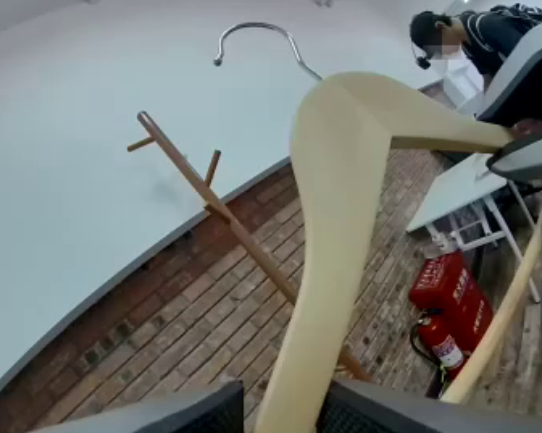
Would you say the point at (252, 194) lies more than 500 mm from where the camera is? yes
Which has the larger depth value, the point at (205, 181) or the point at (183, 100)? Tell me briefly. I'd go with the point at (183, 100).
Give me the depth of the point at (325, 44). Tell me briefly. The camera is 1715 mm from the point at (325, 44).
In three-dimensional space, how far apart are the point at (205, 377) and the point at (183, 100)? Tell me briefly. Around 1041 mm.
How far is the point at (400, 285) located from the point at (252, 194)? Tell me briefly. That's roughly 856 mm.
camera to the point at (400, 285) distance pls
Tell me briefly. Looks like 1112 mm.
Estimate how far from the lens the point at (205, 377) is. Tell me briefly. Roughly 660 mm.
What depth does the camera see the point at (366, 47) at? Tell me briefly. About 2073 mm.
